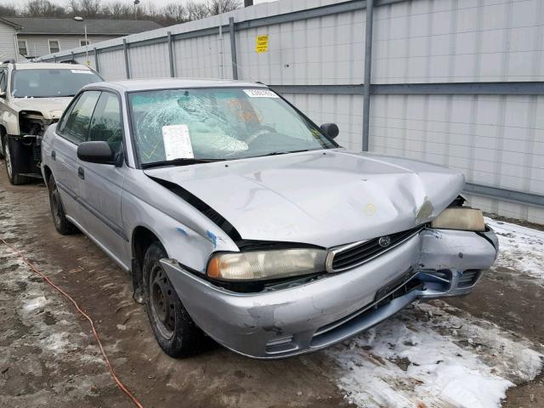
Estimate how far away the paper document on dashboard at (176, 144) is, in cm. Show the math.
Edges: (175, 124), (180, 159)
Actual span ~ 23.9 cm
Span in the image = sqrt((180 - 175)**2 + (159 - 124)**2) = 35 px
Focal length ~ 490 px
Depth = focal length * actual span / span in the image = 490 * 23.9 / 35 = 334.6 cm
